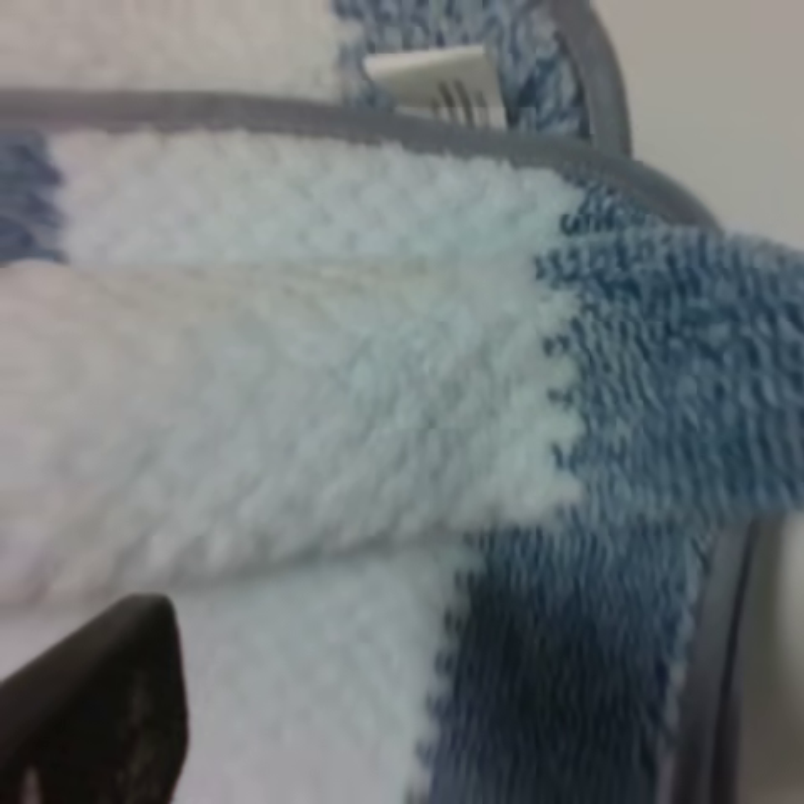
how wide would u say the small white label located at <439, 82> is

1.2 cm

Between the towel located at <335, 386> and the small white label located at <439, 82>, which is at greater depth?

the small white label

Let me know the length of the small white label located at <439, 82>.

1.9 cm

